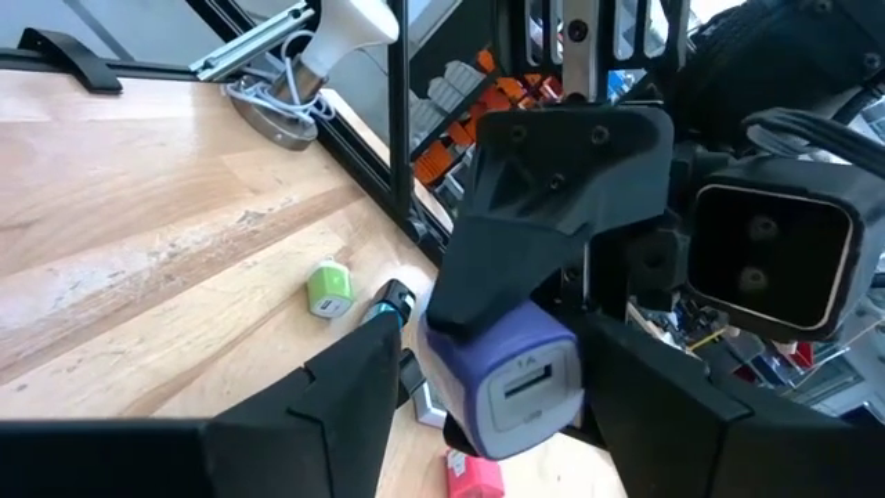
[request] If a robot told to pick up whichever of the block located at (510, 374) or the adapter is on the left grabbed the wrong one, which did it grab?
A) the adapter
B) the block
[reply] B)
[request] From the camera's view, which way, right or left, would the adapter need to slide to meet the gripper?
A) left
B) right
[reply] B)
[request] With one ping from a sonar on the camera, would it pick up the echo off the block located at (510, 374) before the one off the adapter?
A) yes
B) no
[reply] A)
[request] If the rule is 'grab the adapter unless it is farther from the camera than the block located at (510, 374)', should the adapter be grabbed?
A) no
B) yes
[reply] A)
